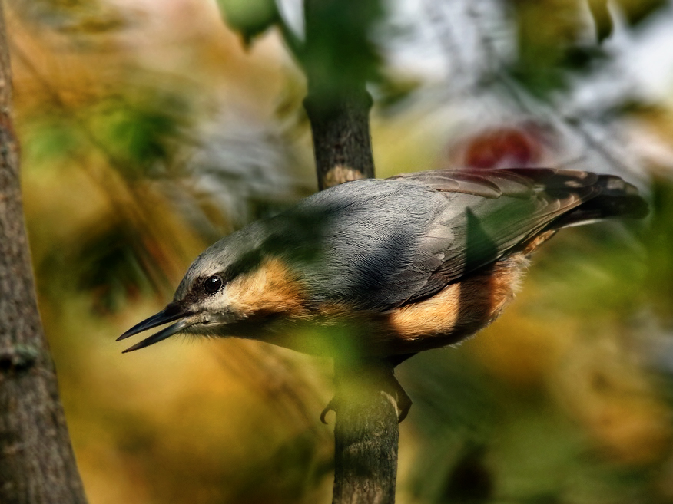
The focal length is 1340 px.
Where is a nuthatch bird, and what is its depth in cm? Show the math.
Location: (384, 262)
Edges: (121, 337), (640, 199)
Size in pixels = √((640 − 121)² + (337 − 199)²) = 537 px
Physical size ≈ 13.5 cm
Depth = focal length × physical size ÷ size in pixels = 1340 × 13.5 ÷ 537 = 33.7 cm
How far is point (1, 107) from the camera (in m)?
0.237
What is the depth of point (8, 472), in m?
0.228
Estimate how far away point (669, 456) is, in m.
0.182
